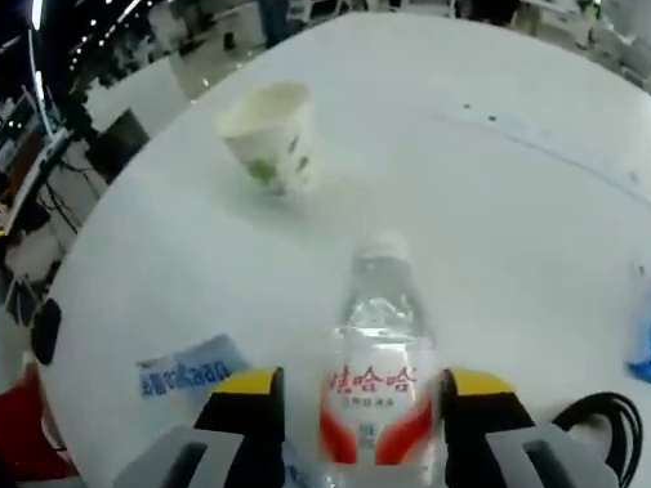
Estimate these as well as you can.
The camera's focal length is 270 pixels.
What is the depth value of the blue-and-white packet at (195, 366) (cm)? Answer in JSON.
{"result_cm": 14.1}
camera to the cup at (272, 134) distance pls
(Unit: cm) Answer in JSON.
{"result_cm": 16.2}
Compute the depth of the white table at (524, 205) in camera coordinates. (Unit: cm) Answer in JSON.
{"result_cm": 17.1}
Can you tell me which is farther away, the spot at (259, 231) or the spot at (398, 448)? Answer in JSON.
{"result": "spot at (259, 231)"}
